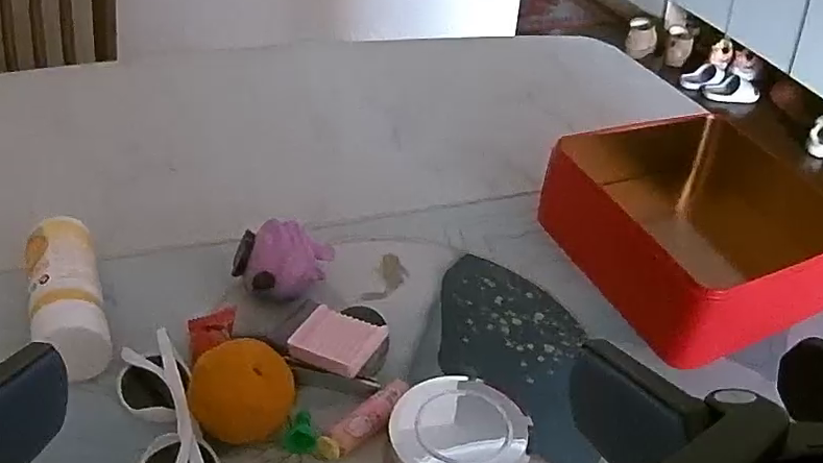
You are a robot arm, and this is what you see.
Q: Suppose the robot spins its wrist half a turn around the camera's viewing axis. Would the white bottle at [65, 293] then appear left or right of the purple toy? Return JSON.
A: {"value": "right"}
Q: Imagine looking back at the camera from the far side of the scene. Would the white bottle at [65, 293] be on your right or left compared to the pink tube? Return JSON.
A: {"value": "right"}
